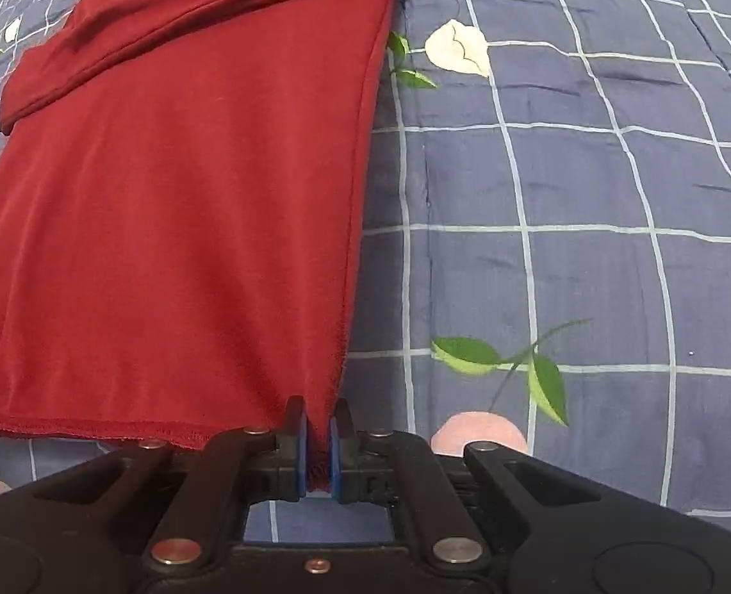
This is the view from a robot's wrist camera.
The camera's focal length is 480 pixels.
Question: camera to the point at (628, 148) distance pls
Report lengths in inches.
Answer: 9.0 inches

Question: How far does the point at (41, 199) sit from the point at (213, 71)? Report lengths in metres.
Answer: 0.157 metres

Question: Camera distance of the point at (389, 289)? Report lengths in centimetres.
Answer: 23.9 centimetres

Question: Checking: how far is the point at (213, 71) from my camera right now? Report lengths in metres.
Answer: 0.300 metres

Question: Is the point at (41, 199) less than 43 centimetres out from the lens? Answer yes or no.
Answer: yes

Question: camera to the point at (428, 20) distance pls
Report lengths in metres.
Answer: 0.292 metres

